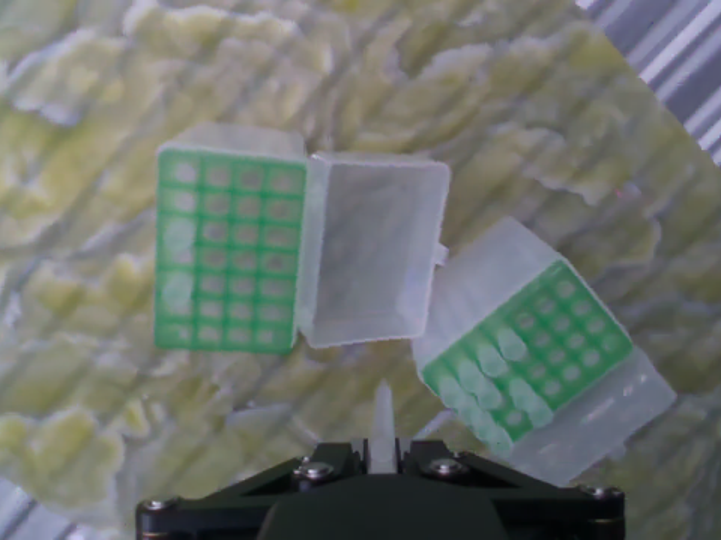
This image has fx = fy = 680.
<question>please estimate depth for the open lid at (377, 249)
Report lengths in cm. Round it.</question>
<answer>Its depth is about 56 cm.</answer>
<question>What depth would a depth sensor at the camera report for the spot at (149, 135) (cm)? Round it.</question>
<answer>Close to 52 cm.</answer>
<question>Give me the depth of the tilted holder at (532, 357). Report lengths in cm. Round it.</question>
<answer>Its depth is about 46 cm.</answer>
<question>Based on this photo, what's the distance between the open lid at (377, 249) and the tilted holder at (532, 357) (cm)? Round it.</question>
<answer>~17 cm</answer>
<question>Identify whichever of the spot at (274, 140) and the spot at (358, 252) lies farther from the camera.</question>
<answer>Farther: the spot at (358, 252)</answer>
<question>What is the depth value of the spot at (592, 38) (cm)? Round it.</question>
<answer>Roughly 53 cm.</answer>
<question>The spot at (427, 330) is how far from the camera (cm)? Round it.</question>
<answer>Estimated at 51 cm.</answer>
